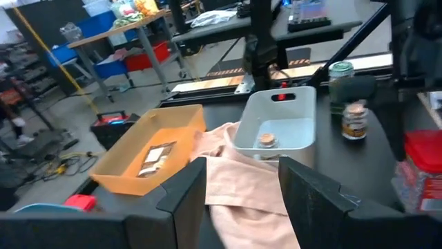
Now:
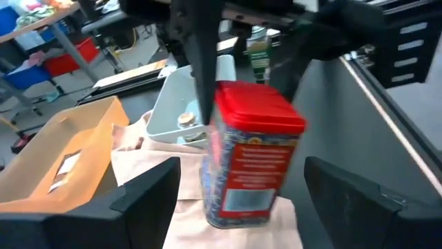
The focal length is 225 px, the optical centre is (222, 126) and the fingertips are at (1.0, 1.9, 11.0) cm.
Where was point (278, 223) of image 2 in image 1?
out of view
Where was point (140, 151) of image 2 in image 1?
[222, 158]
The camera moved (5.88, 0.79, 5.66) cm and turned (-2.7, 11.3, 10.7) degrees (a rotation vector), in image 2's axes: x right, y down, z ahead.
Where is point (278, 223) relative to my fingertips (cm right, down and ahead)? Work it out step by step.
Same point in image 1: out of view, so can't triangulate
Depth ≈ 24.7 cm
Right of the camera ≈ 6.2 cm
Down from the camera ≈ 10.8 cm
From the fingertips = (right, down, depth) − fingertips = (6.2, 10.8, 24.7) − (1.0, 1.9, 11.0) = (5.2, 8.9, 13.7) cm
Between the fingers? no
